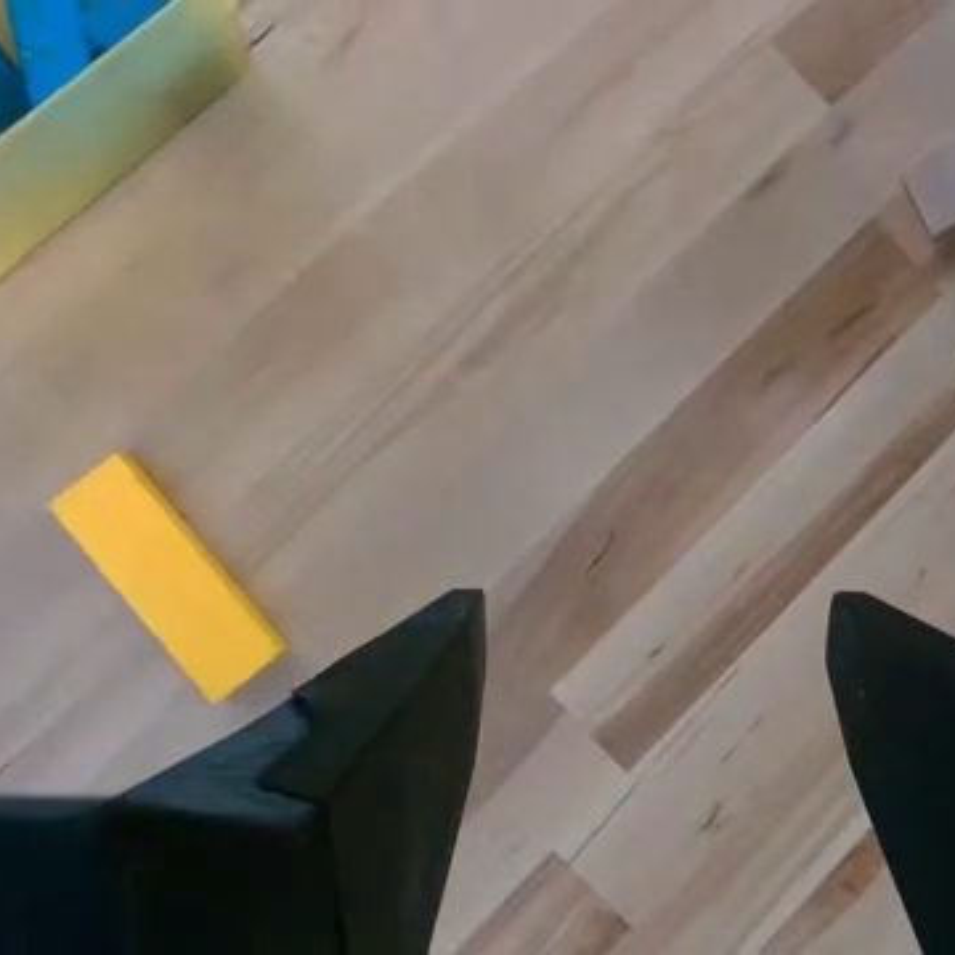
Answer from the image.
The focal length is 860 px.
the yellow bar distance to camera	29.5 centimetres
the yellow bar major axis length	9.0 centimetres
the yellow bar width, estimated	3.3 centimetres
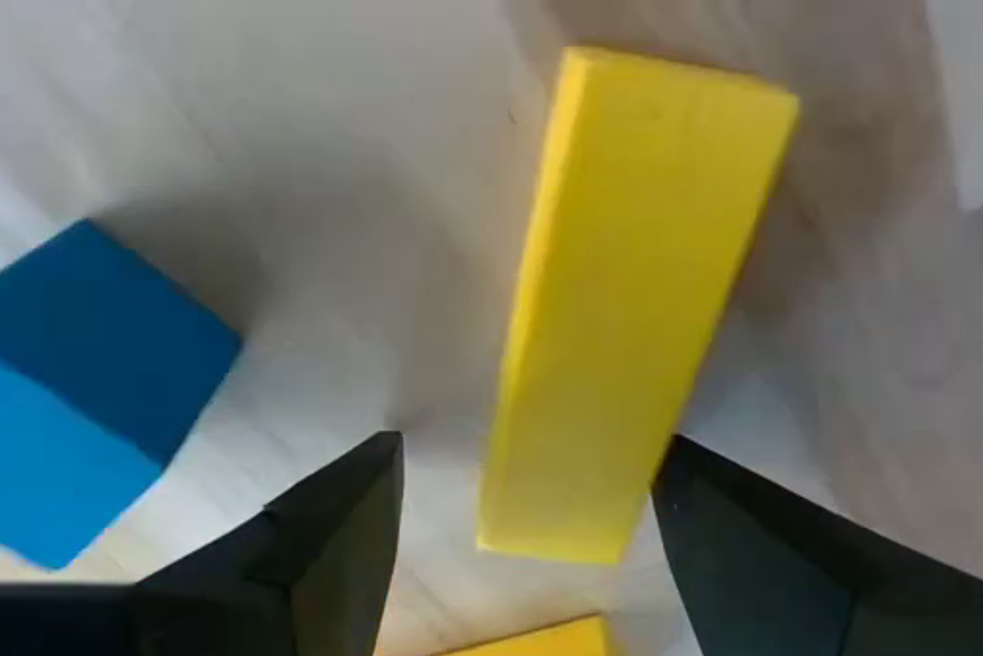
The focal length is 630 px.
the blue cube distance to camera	7.1 centimetres
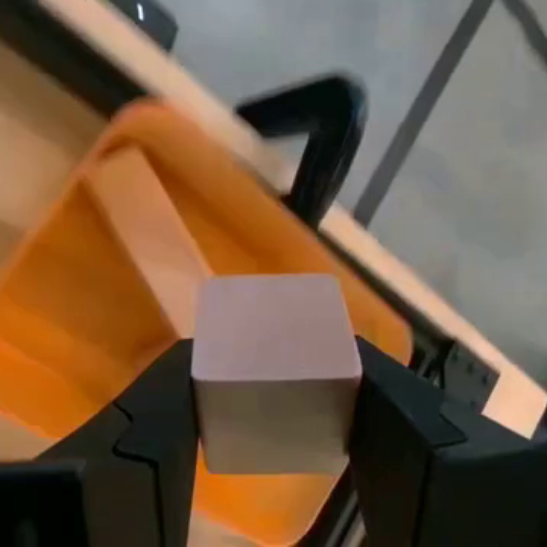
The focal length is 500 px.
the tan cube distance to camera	9.0 centimetres
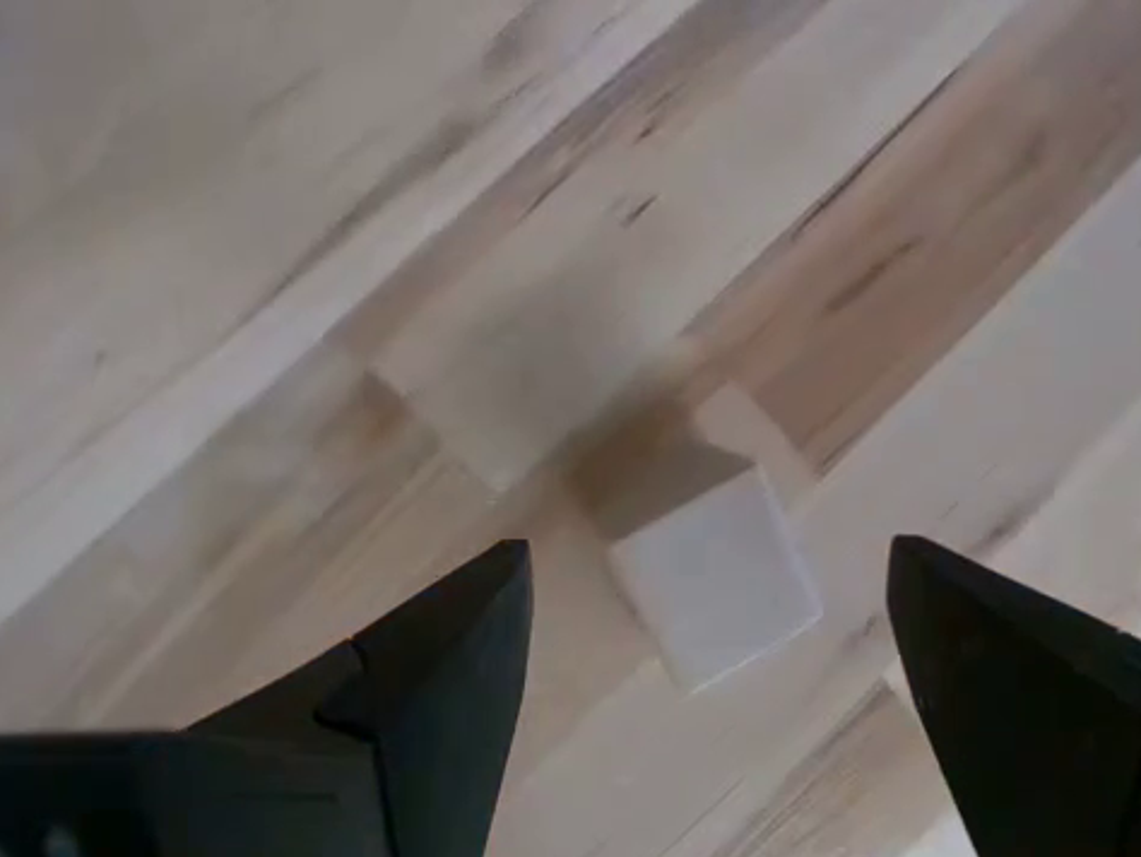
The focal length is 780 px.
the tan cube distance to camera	13.2 centimetres
